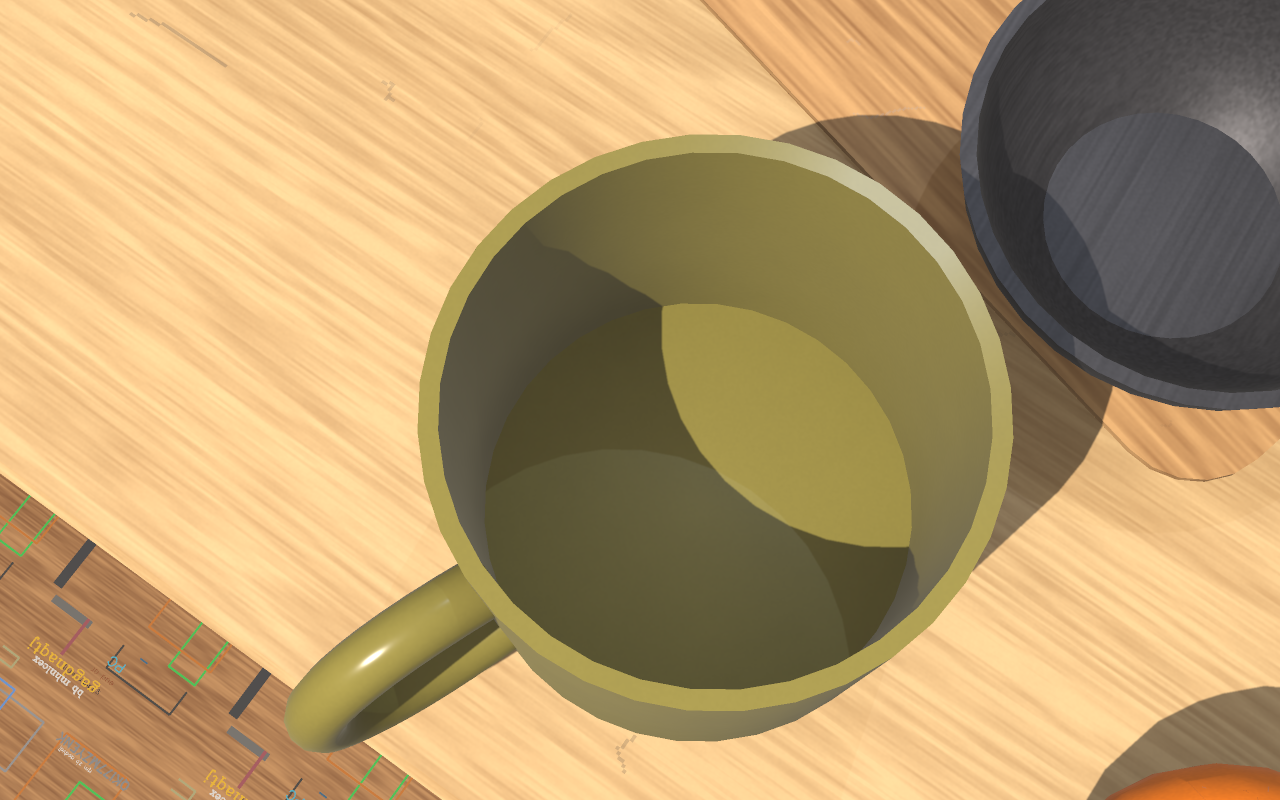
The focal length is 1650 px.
is the camera less than 60 cm away from the mug at (690, 449) -> yep
How far into the scene is the point at (985, 441), counting from the camera? In centimeters, please. Round it. -> 24 cm
I'm trying to figure out how much farther back the point at (890, 21) is than the point at (941, 466). Any idea? In centimeters, please. Round it. -> 6 cm
Less than 15 cm between the lens and the point at (255, 432)? -> nope
The mug at (690, 449) is how far from the point at (738, 797)? In centimeters, please. Round it. -> 7 cm
depth from camera for the point at (1025, 445)
In centimeters, please. Round it. -> 32 cm
What's the distance from my viewpoint to the point at (738, 797)? In centimeters, please. Round it. -> 30 cm
So how far away from us is the point at (248, 257) in this picture? In centimeters, please. Round it. -> 33 cm
